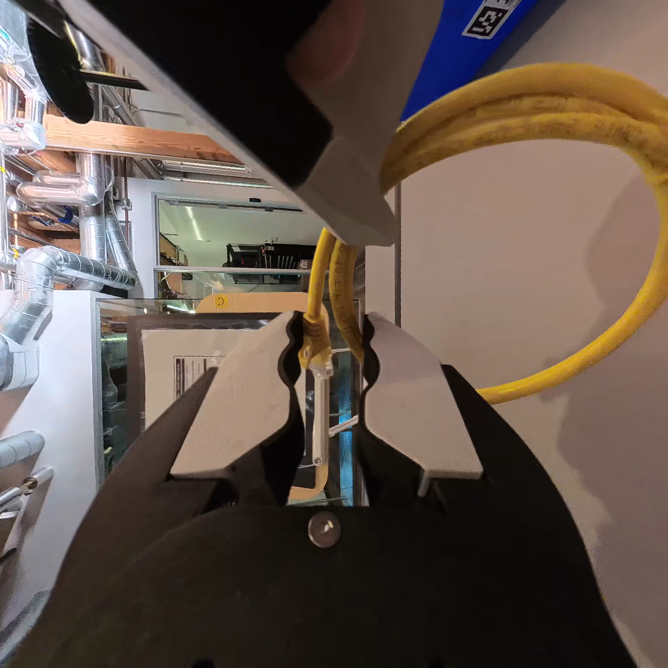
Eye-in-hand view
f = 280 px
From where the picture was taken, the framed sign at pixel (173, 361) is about 47.5 centimeters away.
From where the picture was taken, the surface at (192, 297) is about 486.0 centimeters away.
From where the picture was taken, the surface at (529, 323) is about 23.3 centimeters away.
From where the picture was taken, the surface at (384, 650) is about 3.8 centimeters away.
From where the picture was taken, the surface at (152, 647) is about 3.8 centimeters away.
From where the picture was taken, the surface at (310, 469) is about 45.2 centimeters away.
